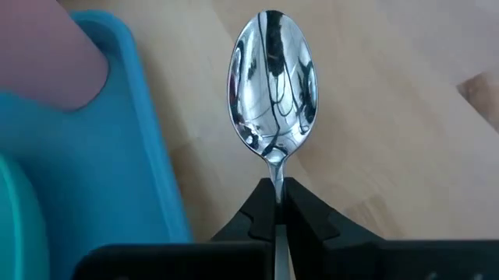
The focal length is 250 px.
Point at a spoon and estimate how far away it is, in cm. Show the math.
Pixel: (273, 86)
Opposite edges: (229, 107), (316, 107)
Span in pixels = 316 − 229 = 87 px
Physical span ≈ 3.5 cm
Depth = focal length × physical span / span in pixels = 250 × 3.5 / 87 = 10.1 cm
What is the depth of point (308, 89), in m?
0.101
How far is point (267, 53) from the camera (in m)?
0.100
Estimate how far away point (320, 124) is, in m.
0.143
